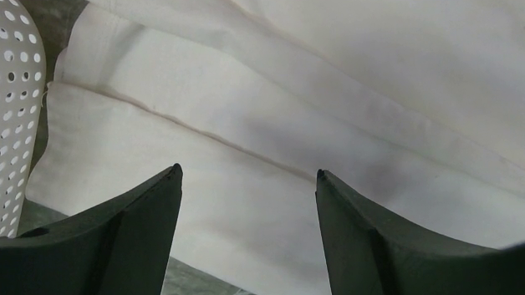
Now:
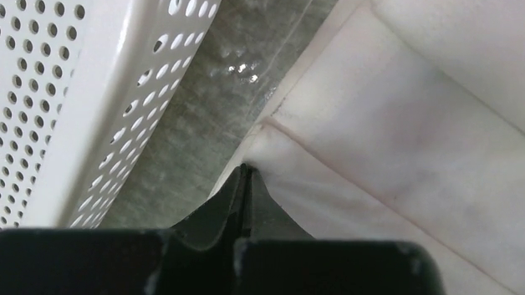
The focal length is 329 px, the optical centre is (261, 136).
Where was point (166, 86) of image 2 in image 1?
[20, 126]
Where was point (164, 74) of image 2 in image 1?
[9, 117]
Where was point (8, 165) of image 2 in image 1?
out of view
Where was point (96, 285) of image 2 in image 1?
on the gripper
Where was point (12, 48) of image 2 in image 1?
out of view
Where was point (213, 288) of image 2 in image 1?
on the gripper
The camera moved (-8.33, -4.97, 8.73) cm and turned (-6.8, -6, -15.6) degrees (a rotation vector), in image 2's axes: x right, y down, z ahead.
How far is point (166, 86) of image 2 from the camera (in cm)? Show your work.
In image 1: (20, 126)
Lens distortion: small
Without the rotation = (20, 126) rotated by (6.8, 6, 15.6) degrees = (80, 32)
Disparity in x = 80 − 166 = -86 px
Pixels from centre = 80 − 261 = -181 px
Depth = (focal length × move right − pixels from centre × move ahead) ÷ disparity = (329 × (-8.33) − (-181) × 8.73) ÷ (-86) = (-2740.57 − (-1580.13)) ÷ (-86) = -1160.44 ÷ (-86) = 13.5 cm
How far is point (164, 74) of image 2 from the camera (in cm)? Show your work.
In image 1: (9, 117)
Lens distortion: small
Without the rotation = (9, 117) rotated by (6.8, 6, 15.6) degrees = (73, 20)
Disparity in x = 73 − 164 = -91 px
Pixels from centre = 73 − 261 = -188 px
Depth = (focal length × move right − pixels from centre × move ahead) ÷ disparity = (329 × (-8.33) − (-188) × 8.73) ÷ (-91) = (-2740.57 − (-1641.24)) ÷ (-91) = -1099.33 ÷ (-91) = 12.1 cm
